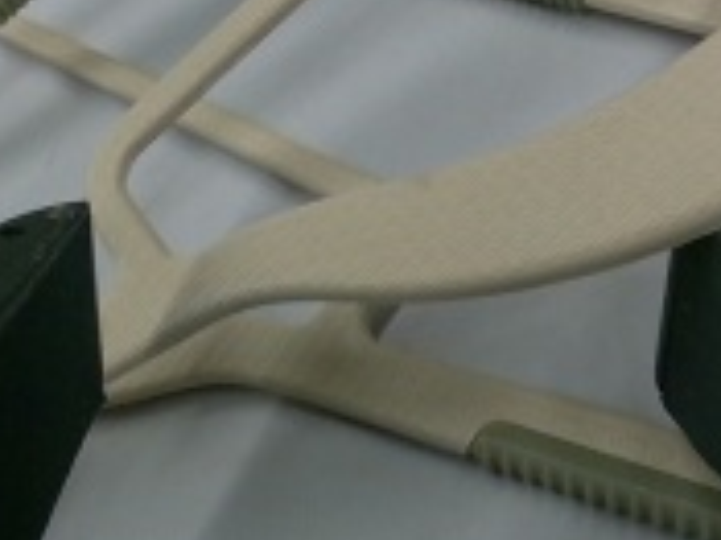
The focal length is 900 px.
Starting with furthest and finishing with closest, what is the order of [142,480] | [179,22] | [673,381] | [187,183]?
[179,22] → [187,183] → [142,480] → [673,381]

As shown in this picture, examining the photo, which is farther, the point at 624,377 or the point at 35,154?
the point at 35,154

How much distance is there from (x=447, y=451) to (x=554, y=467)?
14 mm

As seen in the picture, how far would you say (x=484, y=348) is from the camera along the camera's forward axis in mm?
125

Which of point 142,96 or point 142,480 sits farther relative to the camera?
point 142,96

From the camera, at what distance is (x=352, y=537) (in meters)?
0.116

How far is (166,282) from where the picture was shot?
0.121 metres

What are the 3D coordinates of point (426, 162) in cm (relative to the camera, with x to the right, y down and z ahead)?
(1.0, -1.7, 14.3)

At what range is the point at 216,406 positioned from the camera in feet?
0.430

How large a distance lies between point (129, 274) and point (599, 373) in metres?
0.065

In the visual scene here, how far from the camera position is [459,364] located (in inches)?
4.88

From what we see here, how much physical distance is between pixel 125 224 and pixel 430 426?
2.18 inches

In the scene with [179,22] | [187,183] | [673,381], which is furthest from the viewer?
[179,22]

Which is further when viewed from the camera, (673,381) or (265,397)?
(265,397)

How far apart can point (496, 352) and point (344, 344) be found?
21 millimetres

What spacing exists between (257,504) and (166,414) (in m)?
0.021

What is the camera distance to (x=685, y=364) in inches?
3.66

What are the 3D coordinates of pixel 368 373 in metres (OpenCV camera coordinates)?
(0.001, 0.014, 0.125)

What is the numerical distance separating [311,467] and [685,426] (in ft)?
0.156

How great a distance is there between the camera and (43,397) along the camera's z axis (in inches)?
3.23

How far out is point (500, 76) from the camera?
0.484 feet

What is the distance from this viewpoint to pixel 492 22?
0.154m

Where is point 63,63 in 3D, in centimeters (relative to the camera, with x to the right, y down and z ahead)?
(-6.1, -4.2, 17.8)
